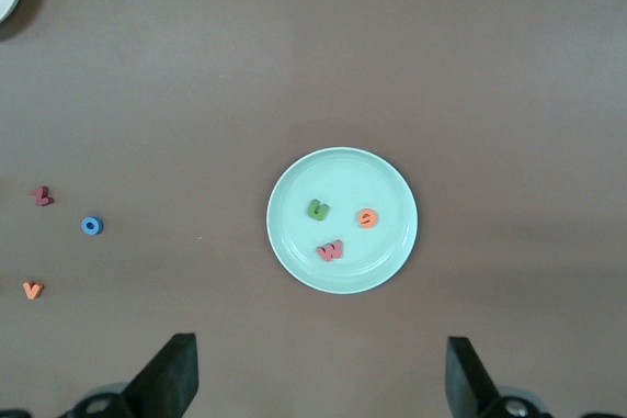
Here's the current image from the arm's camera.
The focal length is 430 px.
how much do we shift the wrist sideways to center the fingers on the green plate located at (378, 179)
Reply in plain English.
My estimate is 1.9 inches right.
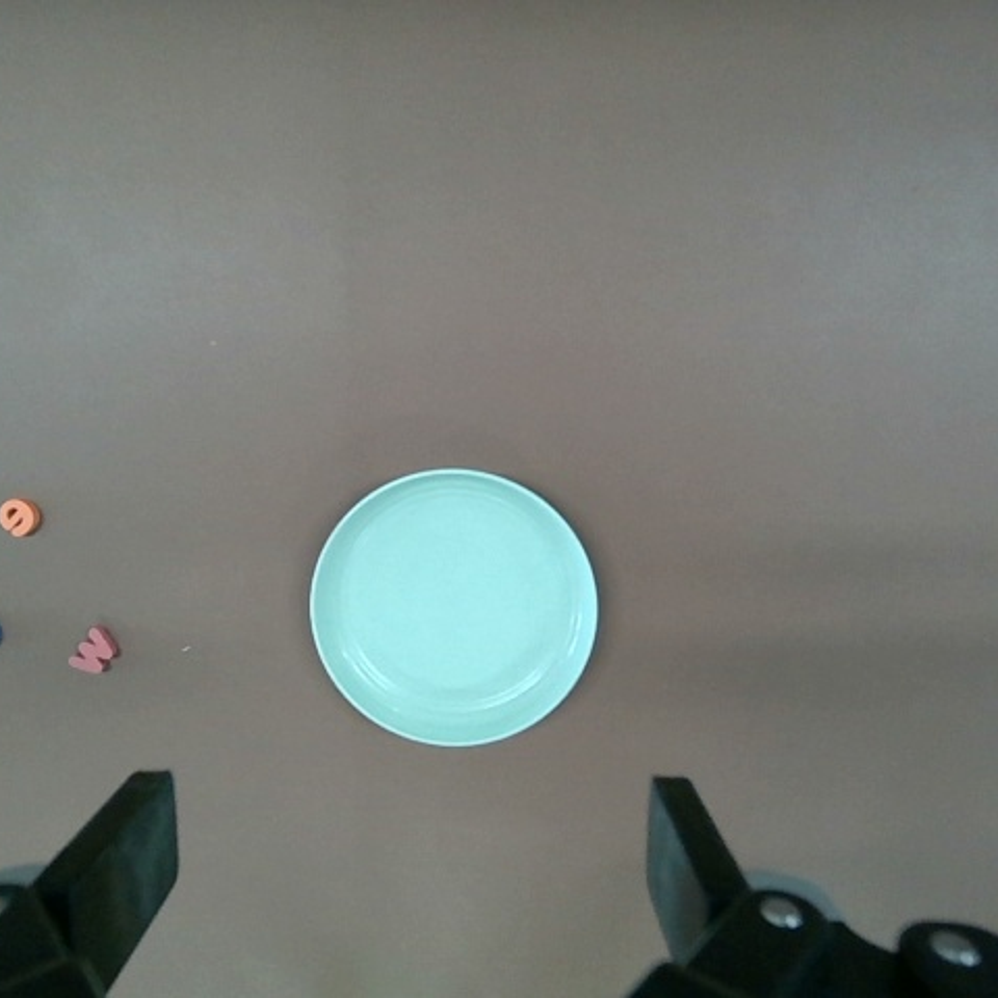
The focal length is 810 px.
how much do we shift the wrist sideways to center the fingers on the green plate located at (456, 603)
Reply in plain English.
My estimate is 0.1 inches right.
